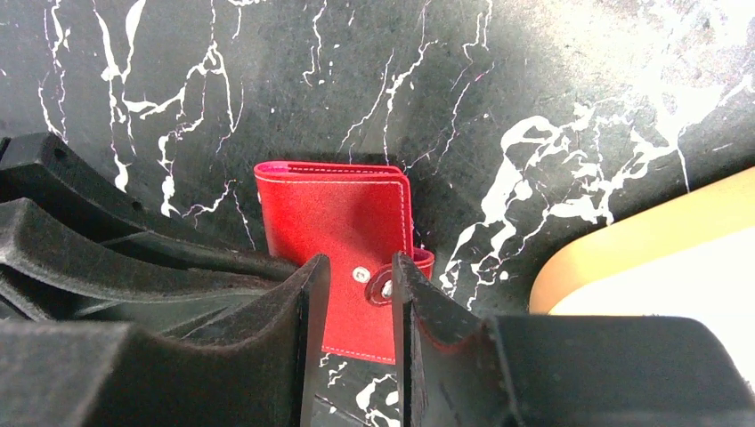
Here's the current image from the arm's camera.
Seen from the wrist camera, the red card holder at 336,206 is offset from the fingertips by 0.010 metres to the left.
In the pointing direction, the distance still to close between the jaws and the red card holder at 336,206 is 0.034 metres.
